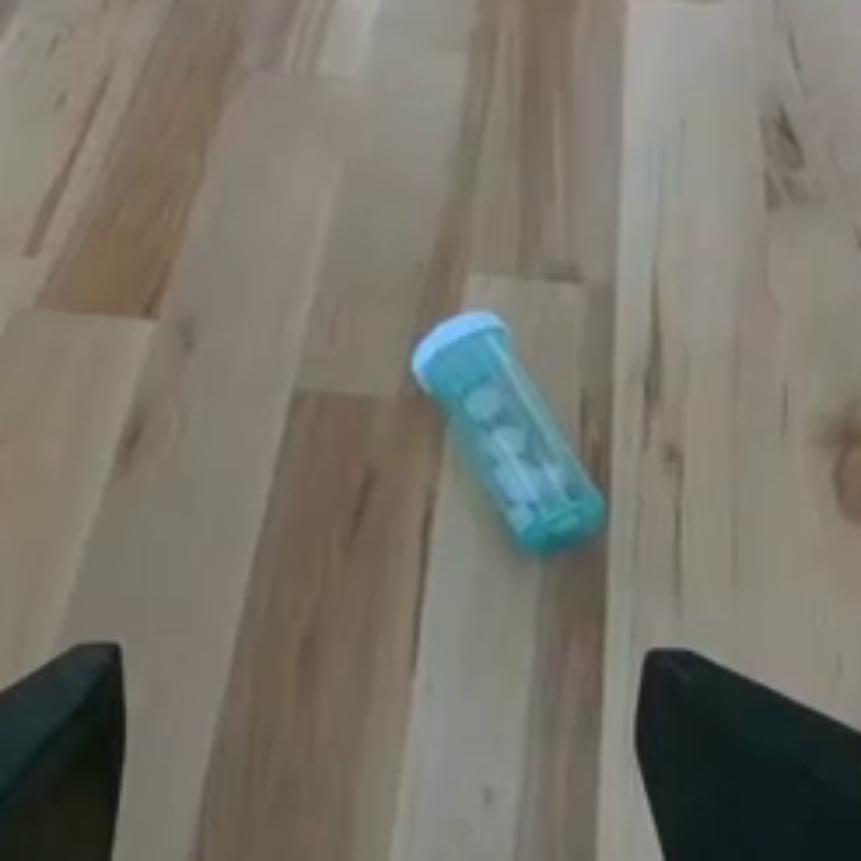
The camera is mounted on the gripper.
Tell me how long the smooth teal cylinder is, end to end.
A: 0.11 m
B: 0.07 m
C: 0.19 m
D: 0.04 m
B
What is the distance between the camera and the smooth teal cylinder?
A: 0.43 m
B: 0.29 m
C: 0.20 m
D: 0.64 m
B
